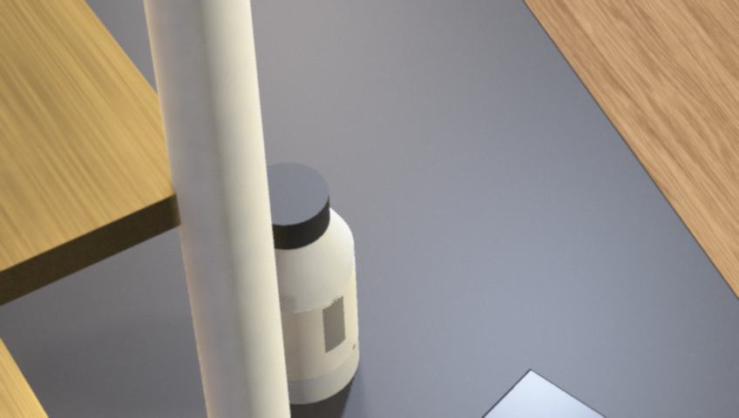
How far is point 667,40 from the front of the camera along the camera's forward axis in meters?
2.14

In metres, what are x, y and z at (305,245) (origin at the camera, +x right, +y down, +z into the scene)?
(-0.022, 0.013, 0.633)

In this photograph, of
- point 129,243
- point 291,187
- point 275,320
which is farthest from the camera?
point 291,187

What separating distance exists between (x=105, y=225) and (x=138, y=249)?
0.41 meters

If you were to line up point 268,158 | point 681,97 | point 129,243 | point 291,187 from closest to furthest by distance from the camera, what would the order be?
point 129,243 < point 291,187 < point 268,158 < point 681,97

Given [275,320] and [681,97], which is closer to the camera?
[275,320]

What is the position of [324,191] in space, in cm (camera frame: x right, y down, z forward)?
(-1.6, -0.6, 63.3)

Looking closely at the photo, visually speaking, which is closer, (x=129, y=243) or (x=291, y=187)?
(x=129, y=243)

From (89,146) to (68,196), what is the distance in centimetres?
1.3

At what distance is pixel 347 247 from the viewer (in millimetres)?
648

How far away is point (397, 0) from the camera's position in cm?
84.2

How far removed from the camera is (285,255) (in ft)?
2.08

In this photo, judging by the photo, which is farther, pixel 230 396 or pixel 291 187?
pixel 291 187

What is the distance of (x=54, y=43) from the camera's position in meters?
0.37

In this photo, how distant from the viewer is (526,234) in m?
0.74

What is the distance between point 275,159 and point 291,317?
0.461 ft

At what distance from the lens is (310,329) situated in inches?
25.75

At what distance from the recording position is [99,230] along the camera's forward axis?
0.33m

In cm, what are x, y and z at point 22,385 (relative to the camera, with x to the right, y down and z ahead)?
(-13.1, 6.7, 68.4)

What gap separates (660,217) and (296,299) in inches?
7.18

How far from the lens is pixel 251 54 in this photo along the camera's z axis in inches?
12.42

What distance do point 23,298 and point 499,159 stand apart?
0.680ft
